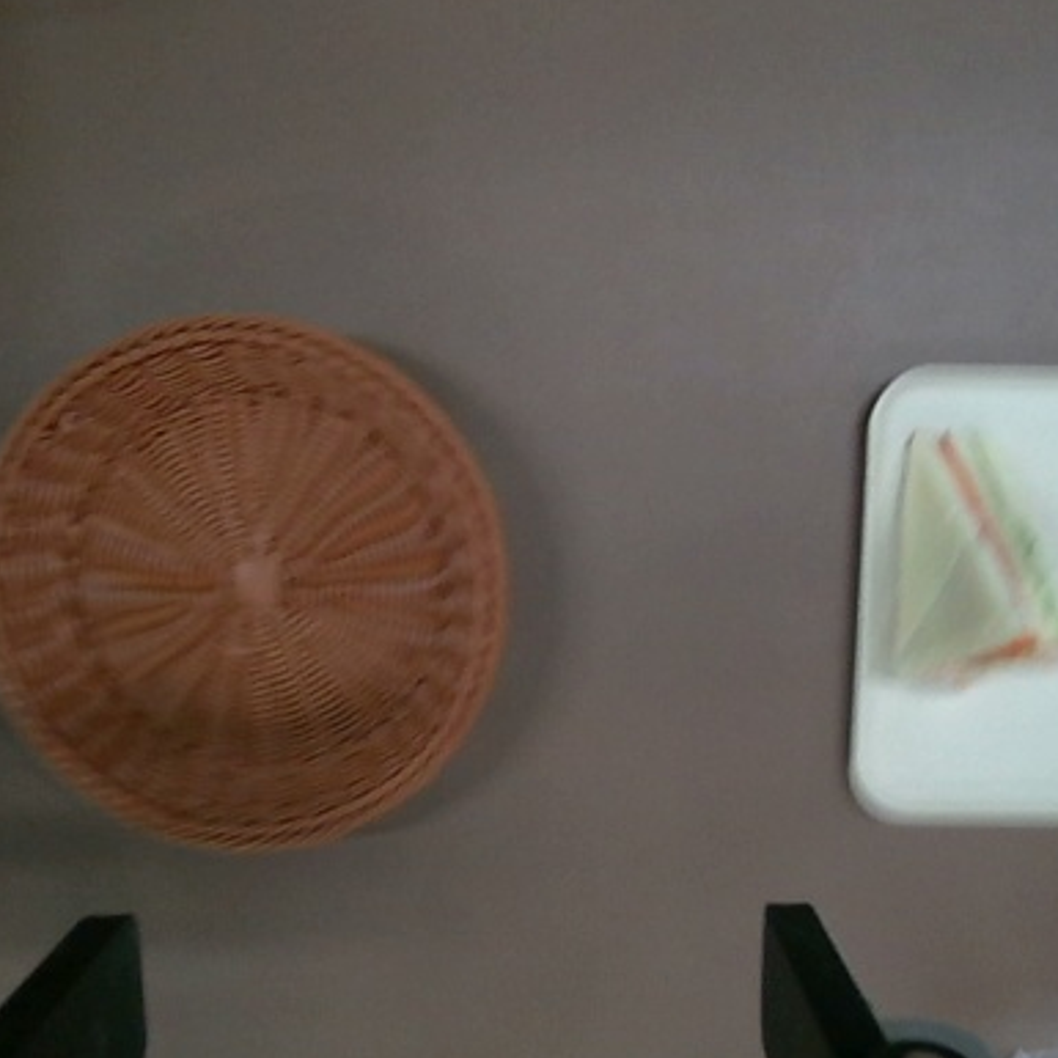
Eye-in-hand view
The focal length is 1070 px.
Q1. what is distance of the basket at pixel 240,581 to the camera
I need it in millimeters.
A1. Roughly 617 millimeters from the viewpoint.

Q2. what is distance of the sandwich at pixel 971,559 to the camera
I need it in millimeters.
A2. Roughly 624 millimeters from the viewpoint.

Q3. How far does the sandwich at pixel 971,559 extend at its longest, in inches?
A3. Approximately 5.3 inches.

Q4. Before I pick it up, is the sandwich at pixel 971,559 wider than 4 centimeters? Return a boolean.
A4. True

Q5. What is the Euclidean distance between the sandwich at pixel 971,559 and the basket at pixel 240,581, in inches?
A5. Roughly 16.8 inches.

